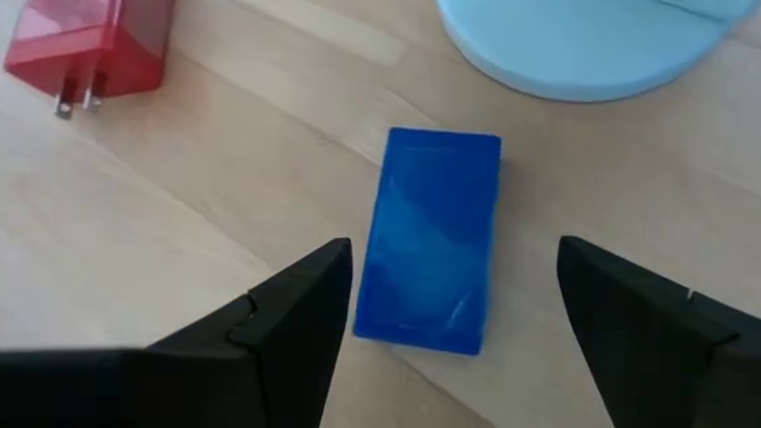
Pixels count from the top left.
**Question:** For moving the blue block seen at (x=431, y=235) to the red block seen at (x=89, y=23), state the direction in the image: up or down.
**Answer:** up

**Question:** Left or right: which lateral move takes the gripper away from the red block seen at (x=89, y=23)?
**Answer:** right

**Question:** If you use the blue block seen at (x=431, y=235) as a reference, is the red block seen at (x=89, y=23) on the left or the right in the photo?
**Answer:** left

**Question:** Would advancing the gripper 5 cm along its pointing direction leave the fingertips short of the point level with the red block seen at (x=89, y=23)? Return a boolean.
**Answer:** true

